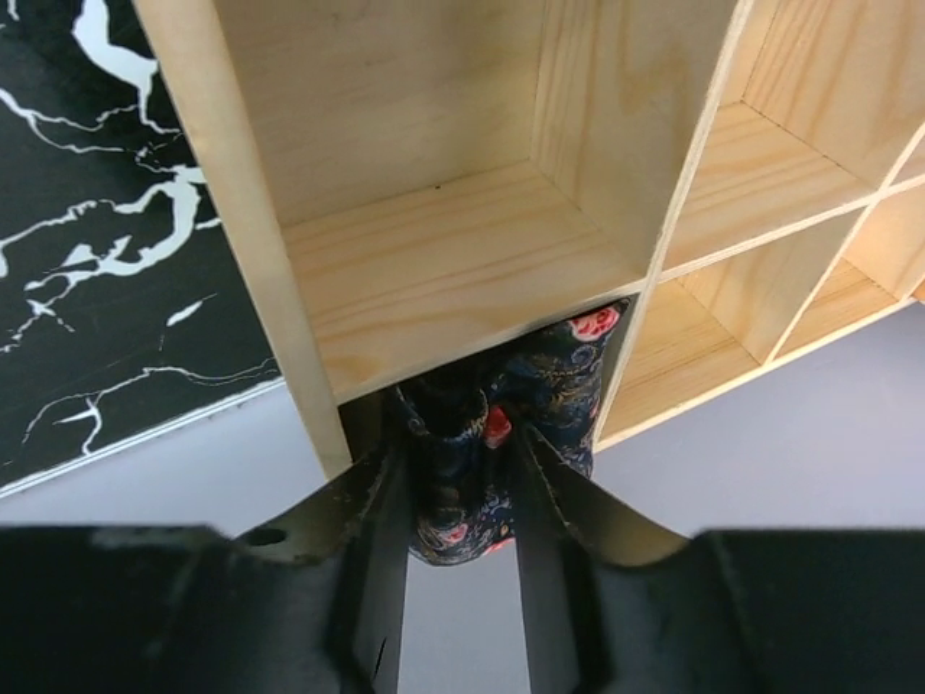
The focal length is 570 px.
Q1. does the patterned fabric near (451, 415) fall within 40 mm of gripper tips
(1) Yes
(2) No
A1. 1

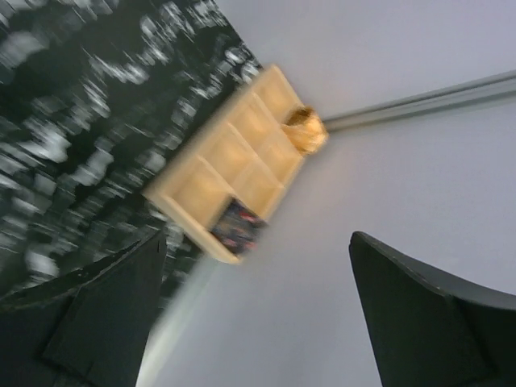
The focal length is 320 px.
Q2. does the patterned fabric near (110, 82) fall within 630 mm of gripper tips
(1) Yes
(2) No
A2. 1

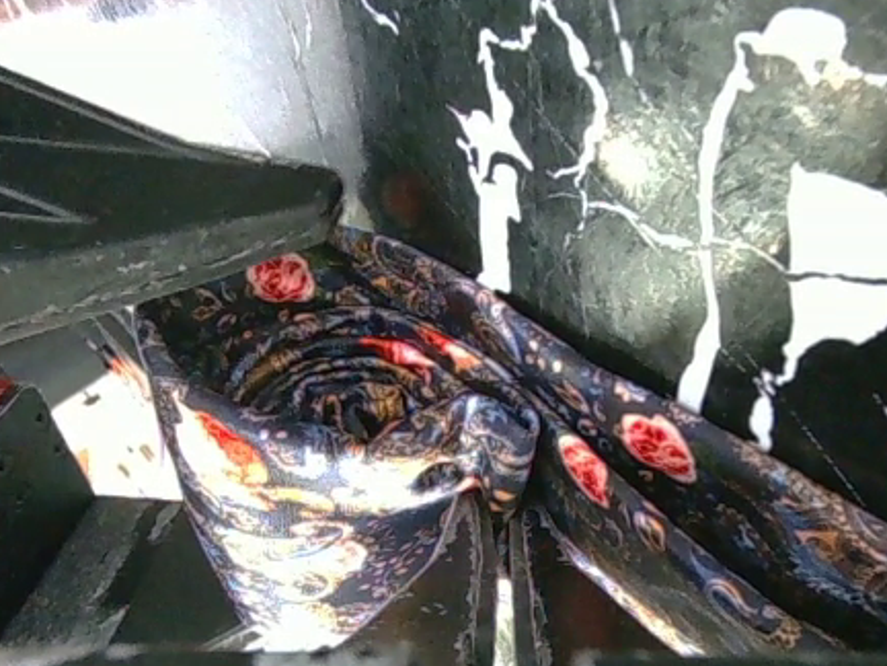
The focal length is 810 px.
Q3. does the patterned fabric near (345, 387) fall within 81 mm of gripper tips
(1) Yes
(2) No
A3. 1

